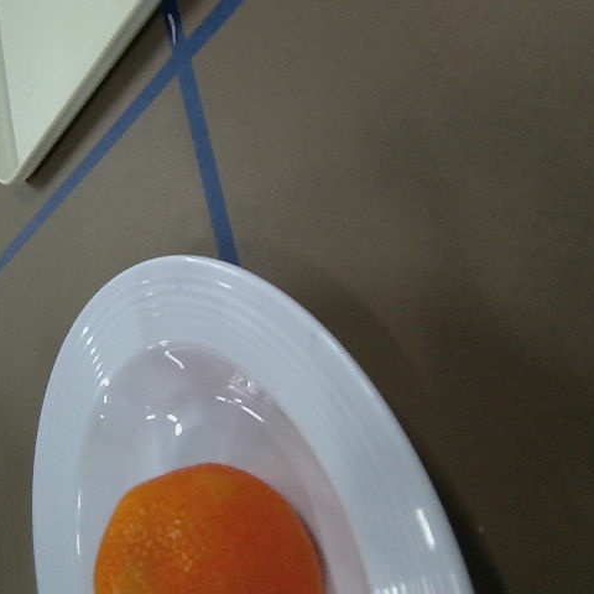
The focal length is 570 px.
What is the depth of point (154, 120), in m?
0.27
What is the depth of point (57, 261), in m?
0.35
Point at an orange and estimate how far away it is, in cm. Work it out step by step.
Position in the image: (204, 529)
Edges: (108, 528), (303, 528)
Apparent size = 303 - 108 = 195 px
Real size ~ 6.1 cm
Depth = focal length * real size / apparent size = 570 * 6.1 / 195 = 17.8 cm
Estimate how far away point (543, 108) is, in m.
0.14
